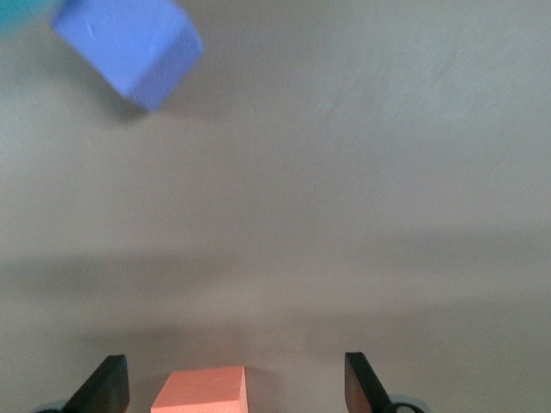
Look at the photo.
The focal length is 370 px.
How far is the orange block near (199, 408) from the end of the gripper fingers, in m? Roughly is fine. 0.08 metres.
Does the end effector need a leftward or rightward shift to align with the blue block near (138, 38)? Left.
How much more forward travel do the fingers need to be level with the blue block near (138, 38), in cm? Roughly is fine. 5 centimetres.
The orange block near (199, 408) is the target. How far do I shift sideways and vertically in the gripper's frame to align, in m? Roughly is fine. Left 0.03 metres, down 0.06 metres.
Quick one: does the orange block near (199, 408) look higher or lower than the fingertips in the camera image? Lower.
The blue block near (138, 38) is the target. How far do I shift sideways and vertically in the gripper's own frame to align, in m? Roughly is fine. Left 0.05 metres, up 0.15 metres.
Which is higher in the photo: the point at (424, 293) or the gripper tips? The point at (424, 293).
